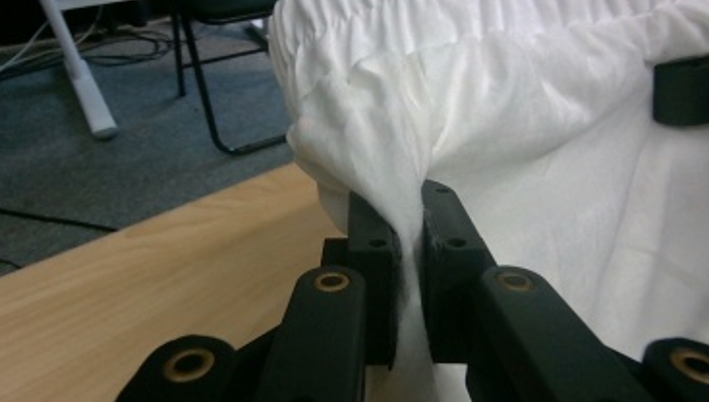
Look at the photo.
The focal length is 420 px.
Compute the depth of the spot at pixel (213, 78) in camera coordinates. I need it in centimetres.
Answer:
162.4 centimetres
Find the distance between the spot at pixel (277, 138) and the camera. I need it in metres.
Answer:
1.383 metres
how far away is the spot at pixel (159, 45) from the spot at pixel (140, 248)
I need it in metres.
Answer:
1.748 metres
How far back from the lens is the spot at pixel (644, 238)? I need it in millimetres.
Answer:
163 millimetres
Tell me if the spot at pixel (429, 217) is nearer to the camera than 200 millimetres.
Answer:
yes
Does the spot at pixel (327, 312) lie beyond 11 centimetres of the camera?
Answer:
no
